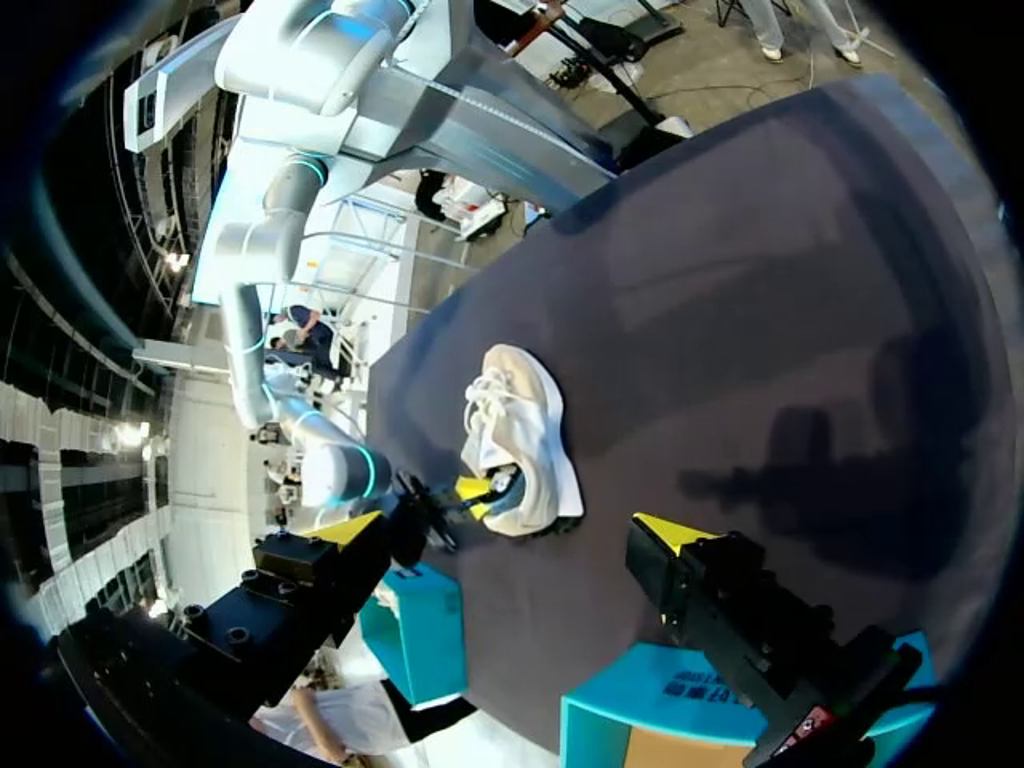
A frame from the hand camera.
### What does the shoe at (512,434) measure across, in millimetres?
approximately 132 mm

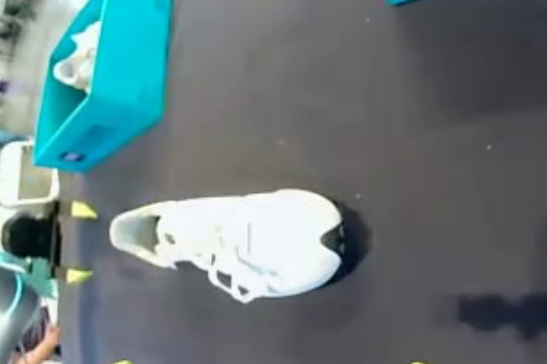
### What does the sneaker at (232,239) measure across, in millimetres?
approximately 101 mm

